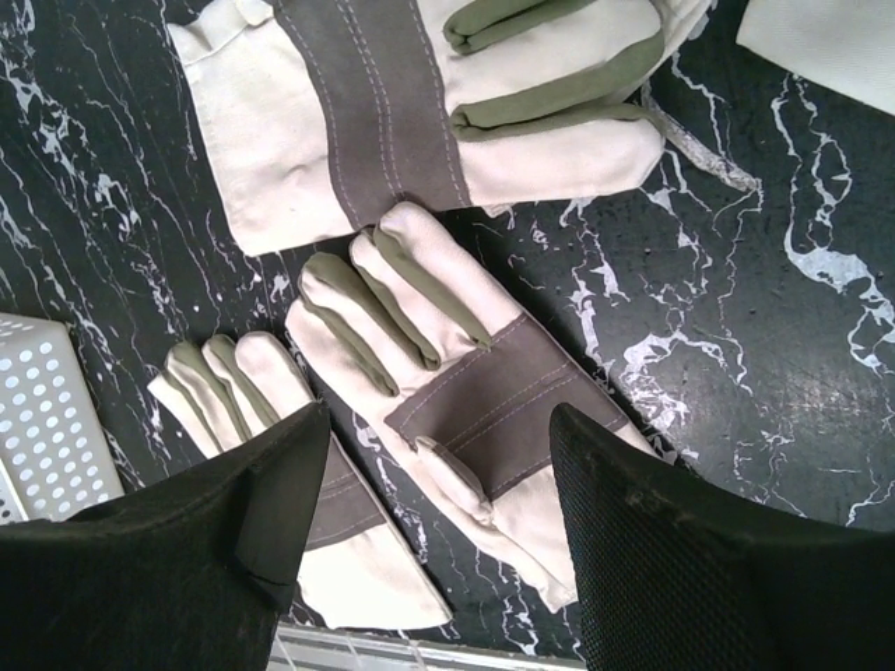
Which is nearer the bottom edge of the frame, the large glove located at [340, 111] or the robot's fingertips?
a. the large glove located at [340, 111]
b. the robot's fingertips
b. the robot's fingertips

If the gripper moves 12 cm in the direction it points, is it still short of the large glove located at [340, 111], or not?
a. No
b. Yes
b. Yes

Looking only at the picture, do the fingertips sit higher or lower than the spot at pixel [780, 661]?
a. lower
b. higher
b. higher

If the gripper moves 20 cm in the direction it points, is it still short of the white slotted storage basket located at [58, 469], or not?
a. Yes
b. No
b. No

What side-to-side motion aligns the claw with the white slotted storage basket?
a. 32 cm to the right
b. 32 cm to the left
b. 32 cm to the left

